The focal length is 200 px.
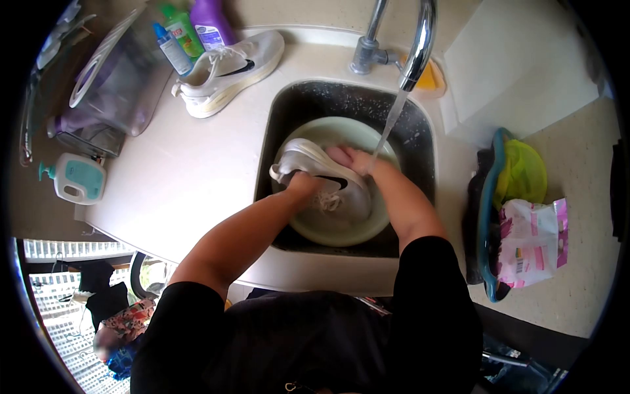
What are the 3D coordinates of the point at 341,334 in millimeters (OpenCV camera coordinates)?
(26, 159, 181)

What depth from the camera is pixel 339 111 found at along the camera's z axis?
0.552 meters

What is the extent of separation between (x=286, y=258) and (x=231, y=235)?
132mm

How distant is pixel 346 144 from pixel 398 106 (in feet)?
1.086

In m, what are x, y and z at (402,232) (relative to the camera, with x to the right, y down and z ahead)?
(0.147, 0.074, 0.327)

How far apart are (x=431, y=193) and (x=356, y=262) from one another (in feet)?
0.782

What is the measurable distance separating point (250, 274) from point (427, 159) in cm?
47.6

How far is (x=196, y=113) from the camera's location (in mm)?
363

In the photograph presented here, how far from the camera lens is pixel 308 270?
0.348 m

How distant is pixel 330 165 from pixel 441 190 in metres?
0.261

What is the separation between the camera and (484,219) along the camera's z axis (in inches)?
11.06

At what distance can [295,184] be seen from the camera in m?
0.384

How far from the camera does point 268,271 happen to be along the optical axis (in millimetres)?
351

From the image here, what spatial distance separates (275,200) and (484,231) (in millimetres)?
389

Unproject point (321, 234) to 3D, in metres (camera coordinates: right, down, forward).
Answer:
(0.009, 0.107, 0.474)

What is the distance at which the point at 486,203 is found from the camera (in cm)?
28.2

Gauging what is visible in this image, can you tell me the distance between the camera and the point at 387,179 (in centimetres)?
38.6

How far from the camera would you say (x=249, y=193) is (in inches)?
14.44
